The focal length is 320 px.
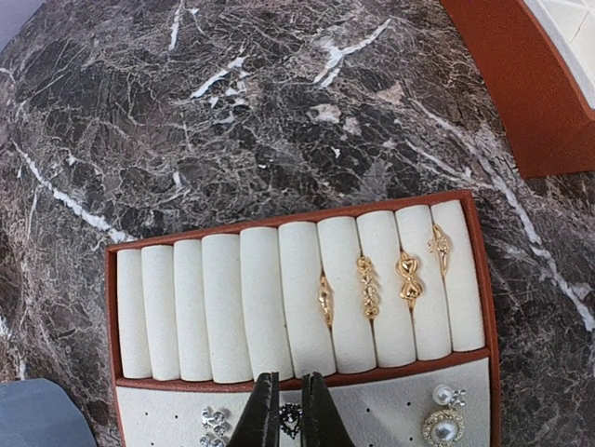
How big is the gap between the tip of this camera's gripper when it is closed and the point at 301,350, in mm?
15

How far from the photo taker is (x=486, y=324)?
9.5 cm

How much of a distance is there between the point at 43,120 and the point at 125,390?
22.5 centimetres

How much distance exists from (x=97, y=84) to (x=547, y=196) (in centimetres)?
29.5

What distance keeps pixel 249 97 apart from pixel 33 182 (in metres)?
0.17

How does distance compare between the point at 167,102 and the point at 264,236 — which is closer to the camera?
the point at 264,236

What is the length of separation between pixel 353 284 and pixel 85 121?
8.11 inches

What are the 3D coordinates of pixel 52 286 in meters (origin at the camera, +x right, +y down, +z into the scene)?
(-0.146, 0.038, 0.157)

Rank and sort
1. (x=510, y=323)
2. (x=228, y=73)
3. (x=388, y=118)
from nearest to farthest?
(x=510, y=323), (x=388, y=118), (x=228, y=73)

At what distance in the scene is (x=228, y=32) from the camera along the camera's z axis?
180mm

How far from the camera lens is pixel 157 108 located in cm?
17.3

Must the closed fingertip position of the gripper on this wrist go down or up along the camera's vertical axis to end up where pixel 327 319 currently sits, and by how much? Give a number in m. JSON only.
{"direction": "up", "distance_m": 0.019}

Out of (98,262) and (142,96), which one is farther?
(142,96)

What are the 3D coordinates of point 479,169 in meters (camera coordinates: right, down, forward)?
(0.089, -0.025, 0.130)

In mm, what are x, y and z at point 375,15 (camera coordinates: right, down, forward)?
(53, -129, 164)

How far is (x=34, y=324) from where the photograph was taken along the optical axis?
0.15 metres

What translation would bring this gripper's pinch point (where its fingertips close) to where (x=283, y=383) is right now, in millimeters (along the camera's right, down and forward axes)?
(-2, 4, 9)

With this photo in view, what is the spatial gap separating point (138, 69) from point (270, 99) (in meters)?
0.11

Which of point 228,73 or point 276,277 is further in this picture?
point 228,73

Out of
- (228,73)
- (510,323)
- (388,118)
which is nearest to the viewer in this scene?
(510,323)

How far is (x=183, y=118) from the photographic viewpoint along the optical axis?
167 millimetres

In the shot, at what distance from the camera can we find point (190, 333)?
4.47 inches

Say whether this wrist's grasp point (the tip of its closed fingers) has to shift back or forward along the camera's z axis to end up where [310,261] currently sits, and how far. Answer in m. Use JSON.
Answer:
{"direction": "forward", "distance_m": 0.019}

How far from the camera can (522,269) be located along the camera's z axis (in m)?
0.12

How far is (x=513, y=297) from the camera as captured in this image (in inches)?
4.45

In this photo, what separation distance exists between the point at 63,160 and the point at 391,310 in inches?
8.66

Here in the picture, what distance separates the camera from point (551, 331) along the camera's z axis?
4.13 inches
